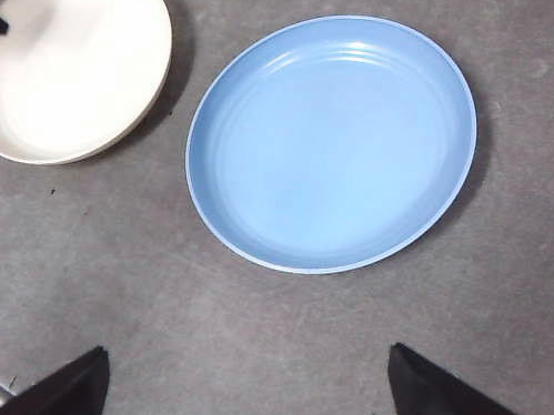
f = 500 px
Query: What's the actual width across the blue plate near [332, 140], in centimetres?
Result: 19.8
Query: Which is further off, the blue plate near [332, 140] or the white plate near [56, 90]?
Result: white plate
